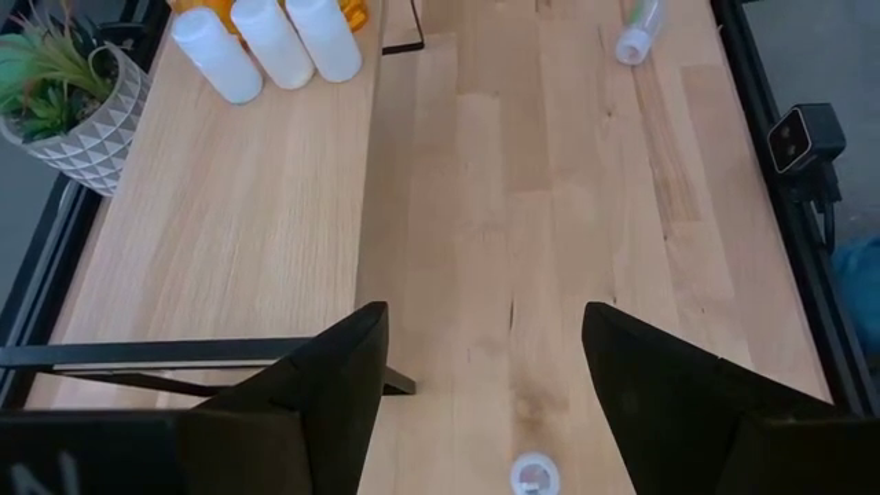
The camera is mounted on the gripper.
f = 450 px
The black frame rail at column 850, row 385 is positioned to the gripper's right.
The z-distance from the camera to the black frame rail at column 850, row 385 is three hundred twenty-four millimetres.
Depth-wise, along the approach, the small bottle at column 206, row 41 lies in front of the fingers by two hundred twenty-seven millimetres.
Pointing the fingers straight at the small bottle at column 206, row 41 calls for a shift of one hundred sixty-nine millimetres left and eighty-seven millimetres up.
To face the black frame rail at column 850, row 385 head-on, the arm should shift in its camera frame down.
